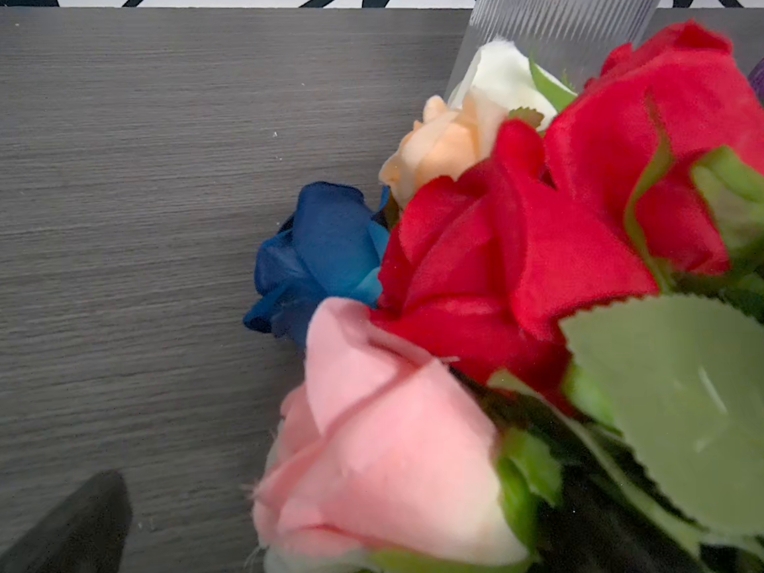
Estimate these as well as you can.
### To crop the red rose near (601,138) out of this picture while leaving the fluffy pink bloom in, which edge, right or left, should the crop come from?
Right

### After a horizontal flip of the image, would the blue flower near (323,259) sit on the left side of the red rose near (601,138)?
No

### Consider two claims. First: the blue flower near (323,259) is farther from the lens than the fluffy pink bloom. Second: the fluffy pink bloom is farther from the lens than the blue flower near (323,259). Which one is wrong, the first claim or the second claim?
The second claim

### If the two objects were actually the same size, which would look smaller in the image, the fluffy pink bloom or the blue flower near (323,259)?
The blue flower

